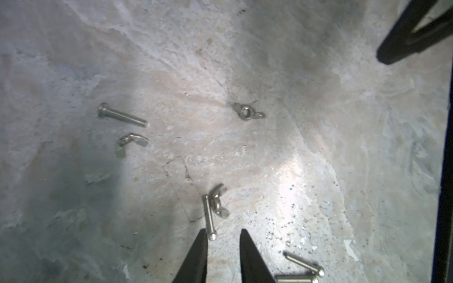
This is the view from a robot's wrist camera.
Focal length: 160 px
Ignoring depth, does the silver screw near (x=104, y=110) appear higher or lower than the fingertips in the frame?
higher
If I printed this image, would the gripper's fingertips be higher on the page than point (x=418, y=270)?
yes
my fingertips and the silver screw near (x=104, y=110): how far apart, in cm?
13.5
